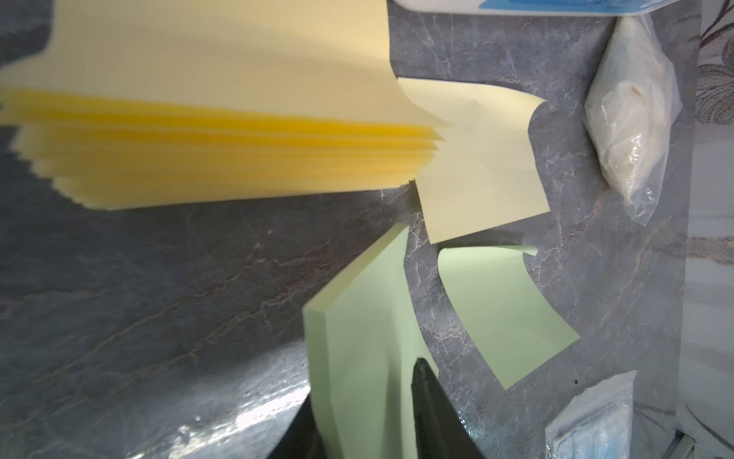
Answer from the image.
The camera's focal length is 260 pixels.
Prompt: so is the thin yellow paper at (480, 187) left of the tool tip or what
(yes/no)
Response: No.

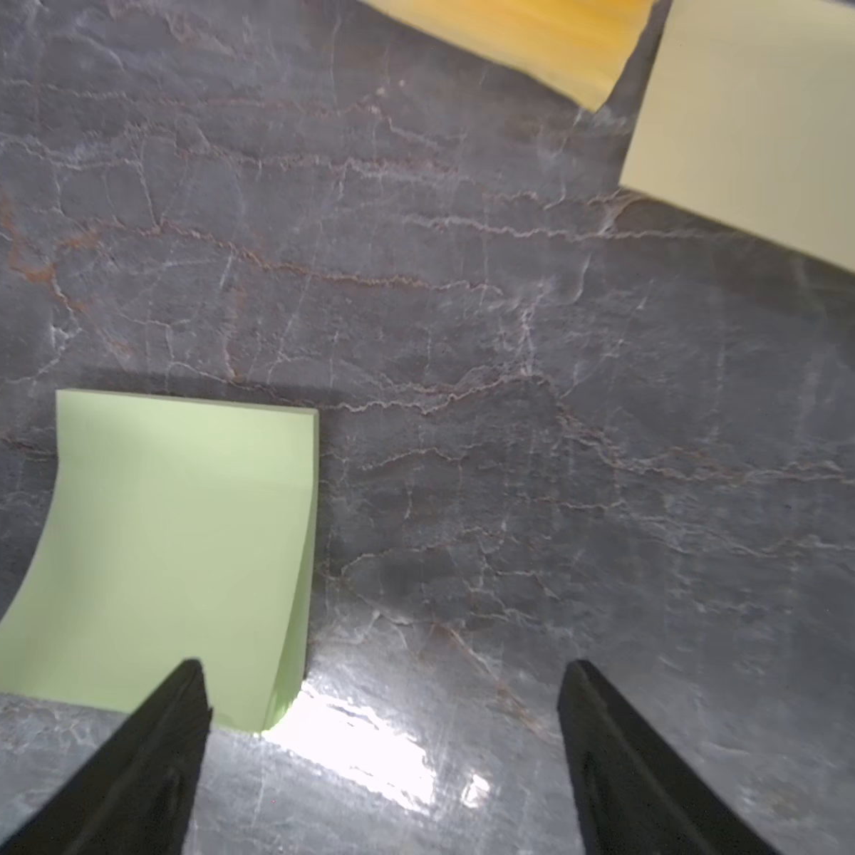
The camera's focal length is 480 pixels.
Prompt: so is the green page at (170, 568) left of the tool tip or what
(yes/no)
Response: Yes.

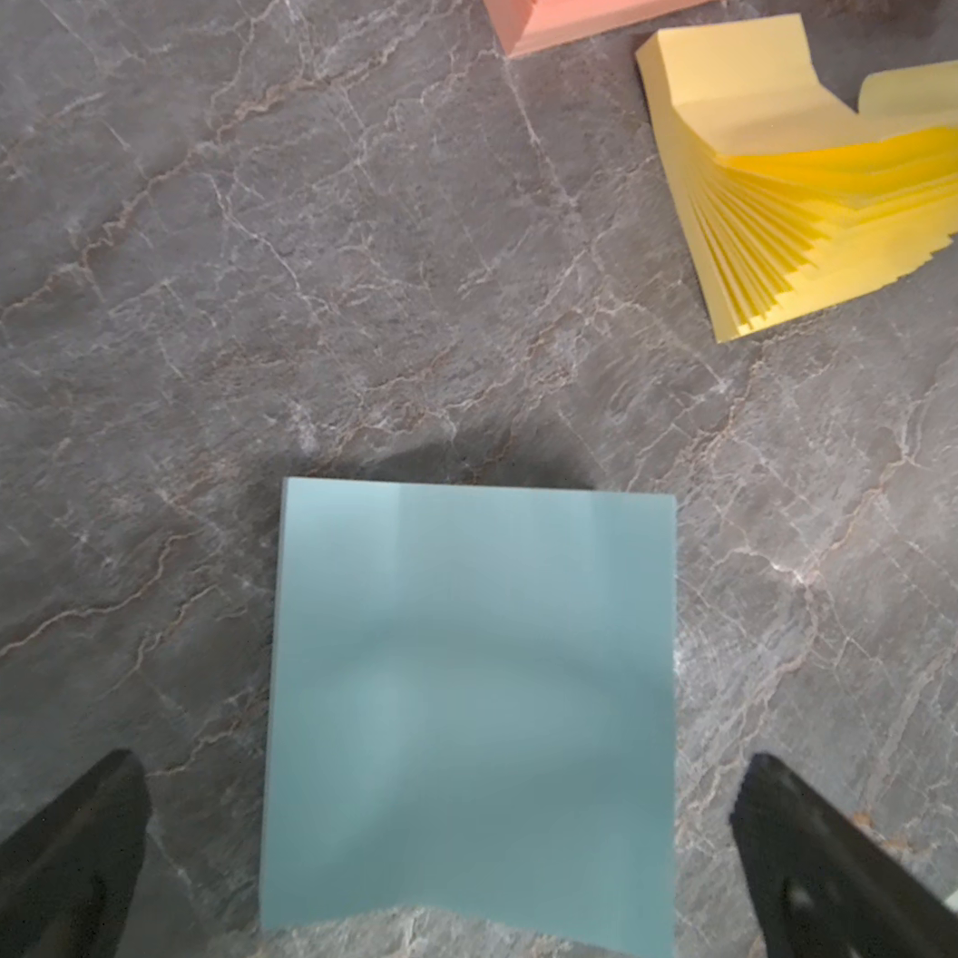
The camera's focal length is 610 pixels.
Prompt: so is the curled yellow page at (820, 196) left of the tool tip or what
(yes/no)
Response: No.

